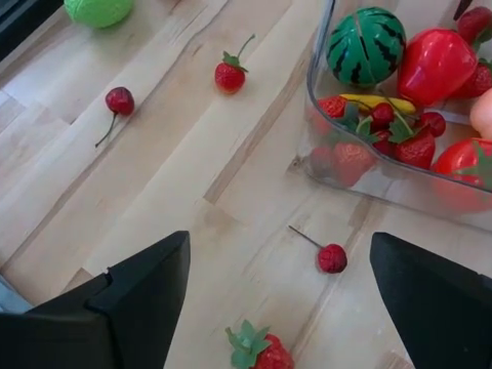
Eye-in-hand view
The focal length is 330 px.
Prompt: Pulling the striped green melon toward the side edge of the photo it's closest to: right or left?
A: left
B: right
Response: B

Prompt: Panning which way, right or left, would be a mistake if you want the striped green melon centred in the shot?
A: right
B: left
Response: B

